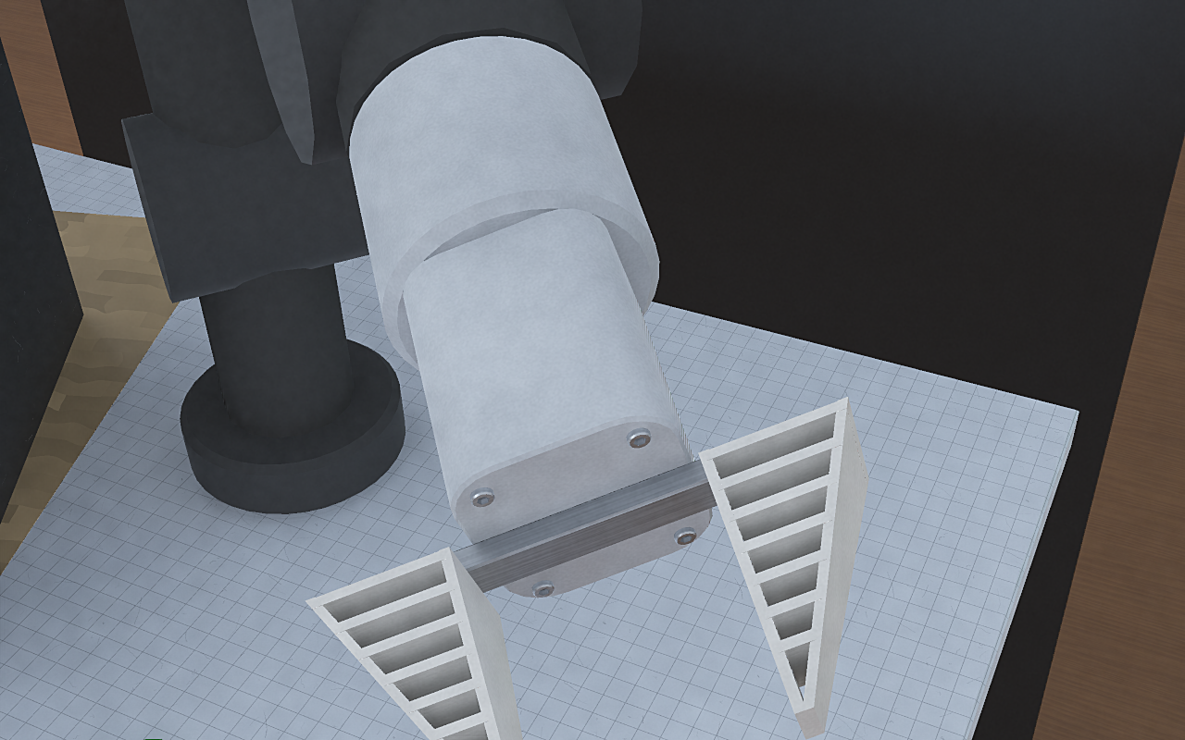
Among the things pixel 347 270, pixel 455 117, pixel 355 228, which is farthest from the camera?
pixel 347 270

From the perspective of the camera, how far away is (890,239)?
109.5cm

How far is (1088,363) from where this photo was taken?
1.083 metres

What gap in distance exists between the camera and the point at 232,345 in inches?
29.06

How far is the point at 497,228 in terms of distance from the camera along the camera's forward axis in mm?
336

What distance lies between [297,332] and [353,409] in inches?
2.67

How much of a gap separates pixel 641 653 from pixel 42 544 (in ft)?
1.034

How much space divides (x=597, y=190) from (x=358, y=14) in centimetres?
9.6

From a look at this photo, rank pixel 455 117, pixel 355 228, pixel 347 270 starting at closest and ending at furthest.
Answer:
pixel 455 117 → pixel 355 228 → pixel 347 270

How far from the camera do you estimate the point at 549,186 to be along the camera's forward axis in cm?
33.6

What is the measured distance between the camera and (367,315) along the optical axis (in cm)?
91.1

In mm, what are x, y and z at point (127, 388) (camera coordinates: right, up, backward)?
(-269, -11, -863)

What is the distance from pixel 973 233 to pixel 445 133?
0.776 meters

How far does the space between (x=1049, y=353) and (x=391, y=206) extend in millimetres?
835

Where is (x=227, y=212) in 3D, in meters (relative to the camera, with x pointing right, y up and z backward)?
(-0.165, 0.071, -0.673)

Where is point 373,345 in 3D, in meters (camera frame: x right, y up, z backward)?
(-0.130, 0.015, -0.888)

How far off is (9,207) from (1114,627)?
1.165m

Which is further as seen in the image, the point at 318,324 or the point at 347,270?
the point at 347,270

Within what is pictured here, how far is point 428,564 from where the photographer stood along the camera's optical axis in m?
0.303

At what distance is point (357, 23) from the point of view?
0.392 meters

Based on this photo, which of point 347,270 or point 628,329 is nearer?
point 628,329

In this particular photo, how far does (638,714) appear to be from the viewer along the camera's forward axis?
2.202 feet
